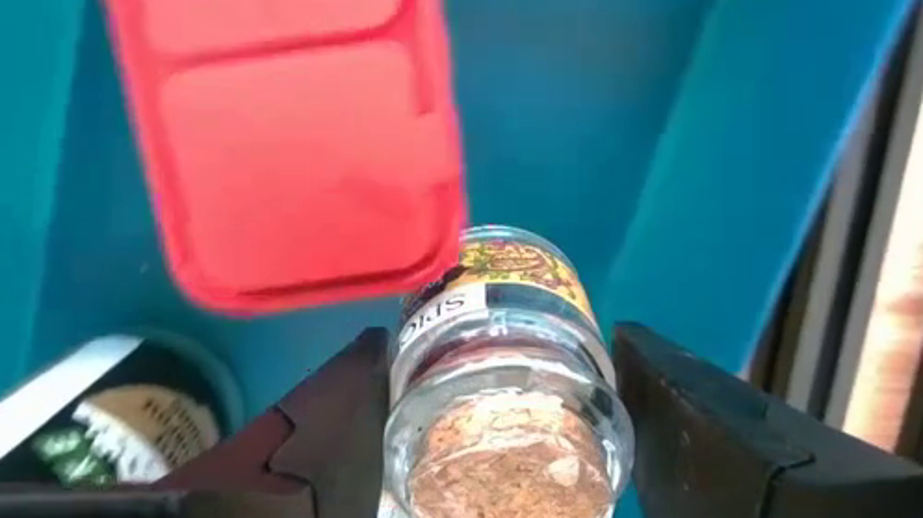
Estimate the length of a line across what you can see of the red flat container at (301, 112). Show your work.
True size ~ 4.7 cm
Opposite edges: (134, 125), (450, 88)
Apparent size = sqrt((450 - 134)**2 + (125 - 88)**2) = 318 px
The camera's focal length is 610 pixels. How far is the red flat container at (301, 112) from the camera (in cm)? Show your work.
Depth = focal length * true size / apparent size = 610 * 4.7 / 318 = 9.0 cm
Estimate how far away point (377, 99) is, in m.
0.09
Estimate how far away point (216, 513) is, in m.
0.04
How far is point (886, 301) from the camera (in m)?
0.19
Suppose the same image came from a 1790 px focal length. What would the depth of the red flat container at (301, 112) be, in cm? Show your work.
Depth = focal length * true size / apparent size = 1790 * 4.7 / 318 = 26.5 cm
